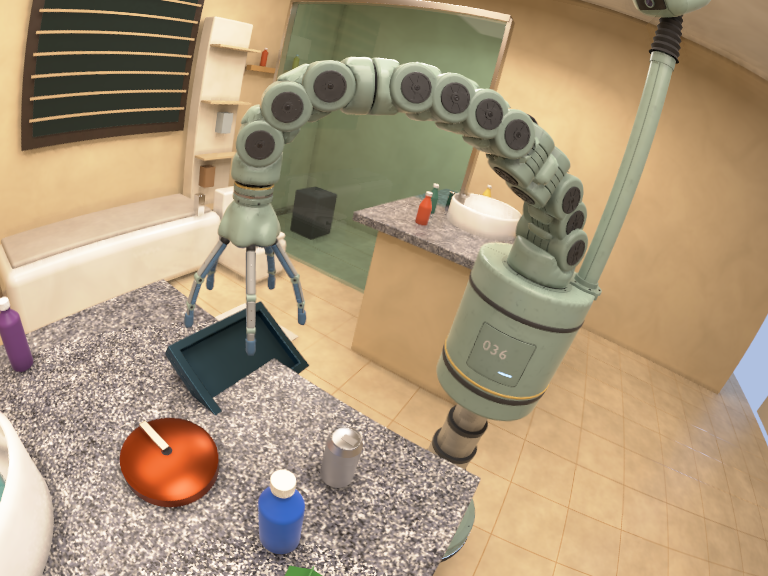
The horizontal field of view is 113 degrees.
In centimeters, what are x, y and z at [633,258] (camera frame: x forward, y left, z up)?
(303.3, -227.7, 26.9)

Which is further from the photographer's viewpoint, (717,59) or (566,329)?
(717,59)

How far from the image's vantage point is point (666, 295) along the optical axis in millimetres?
2954

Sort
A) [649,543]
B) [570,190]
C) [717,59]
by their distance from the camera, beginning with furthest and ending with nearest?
[717,59] > [649,543] > [570,190]

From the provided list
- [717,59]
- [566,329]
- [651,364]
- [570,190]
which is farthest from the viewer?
[651,364]

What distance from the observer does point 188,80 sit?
2476 millimetres

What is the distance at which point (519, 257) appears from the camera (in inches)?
29.98

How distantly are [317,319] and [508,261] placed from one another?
77.93 inches

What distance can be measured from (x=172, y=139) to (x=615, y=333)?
435.1 cm

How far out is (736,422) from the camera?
247.4cm

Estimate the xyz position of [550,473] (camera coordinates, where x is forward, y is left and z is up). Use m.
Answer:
(1.800, -0.899, -1.002)

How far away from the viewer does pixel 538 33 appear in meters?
2.786

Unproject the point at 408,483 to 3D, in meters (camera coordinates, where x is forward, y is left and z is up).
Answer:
(0.656, -0.045, -0.362)

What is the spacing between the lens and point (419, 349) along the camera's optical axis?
2162mm

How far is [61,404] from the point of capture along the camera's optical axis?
562 millimetres

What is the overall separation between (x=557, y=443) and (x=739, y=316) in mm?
2512

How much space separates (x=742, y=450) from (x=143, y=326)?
4130 mm

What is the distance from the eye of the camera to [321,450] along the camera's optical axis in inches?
26.84

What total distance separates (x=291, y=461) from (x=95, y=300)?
2153 mm

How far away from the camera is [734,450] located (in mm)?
2114

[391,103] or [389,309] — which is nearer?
[391,103]

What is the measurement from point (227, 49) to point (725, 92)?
13.776ft

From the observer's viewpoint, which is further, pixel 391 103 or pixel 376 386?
pixel 376 386
